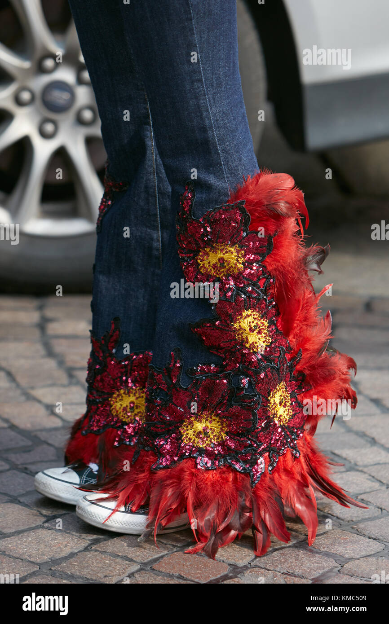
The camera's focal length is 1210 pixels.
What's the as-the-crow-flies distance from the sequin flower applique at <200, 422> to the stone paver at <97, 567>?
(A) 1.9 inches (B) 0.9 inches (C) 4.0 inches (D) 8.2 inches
D
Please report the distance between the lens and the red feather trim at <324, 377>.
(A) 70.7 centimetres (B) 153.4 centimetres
B
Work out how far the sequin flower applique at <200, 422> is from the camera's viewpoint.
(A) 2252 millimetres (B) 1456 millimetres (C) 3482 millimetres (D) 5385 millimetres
B
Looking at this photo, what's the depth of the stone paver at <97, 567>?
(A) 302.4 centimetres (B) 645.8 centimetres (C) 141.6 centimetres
C
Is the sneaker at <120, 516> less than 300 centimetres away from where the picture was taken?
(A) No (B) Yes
B
